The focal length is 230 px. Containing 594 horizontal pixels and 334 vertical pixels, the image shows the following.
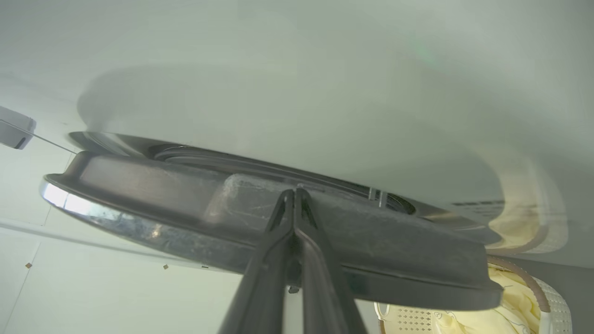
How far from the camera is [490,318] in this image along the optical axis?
1.097 feet
